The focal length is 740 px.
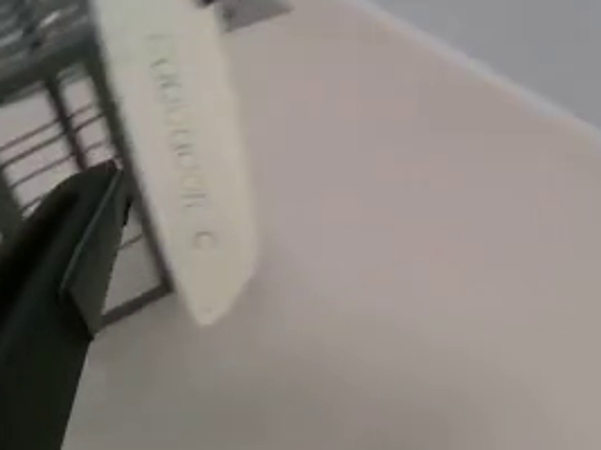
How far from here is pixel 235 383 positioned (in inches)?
17.68

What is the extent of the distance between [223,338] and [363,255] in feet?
0.361

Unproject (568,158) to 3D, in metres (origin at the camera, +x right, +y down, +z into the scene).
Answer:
(0.206, -0.051, 0.552)

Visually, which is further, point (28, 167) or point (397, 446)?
point (28, 167)

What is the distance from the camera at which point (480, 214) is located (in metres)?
0.522

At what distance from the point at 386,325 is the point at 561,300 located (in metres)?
0.115

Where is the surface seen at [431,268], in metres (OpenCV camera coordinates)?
(0.088, 0.029, 0.493)

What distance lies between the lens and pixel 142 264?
521mm

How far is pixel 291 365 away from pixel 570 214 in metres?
0.227

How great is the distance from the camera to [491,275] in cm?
48.3

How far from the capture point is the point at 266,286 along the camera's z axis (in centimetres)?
49.7

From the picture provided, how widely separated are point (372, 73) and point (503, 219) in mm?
205

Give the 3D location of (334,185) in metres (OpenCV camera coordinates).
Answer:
(0.026, -0.030, 0.557)

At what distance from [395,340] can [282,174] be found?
0.175 meters

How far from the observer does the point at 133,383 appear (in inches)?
18.02

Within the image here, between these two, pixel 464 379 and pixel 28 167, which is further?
pixel 28 167

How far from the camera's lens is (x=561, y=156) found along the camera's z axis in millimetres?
555

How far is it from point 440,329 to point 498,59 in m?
0.344

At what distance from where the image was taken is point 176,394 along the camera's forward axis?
448mm

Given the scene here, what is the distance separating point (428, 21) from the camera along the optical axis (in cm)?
74.6
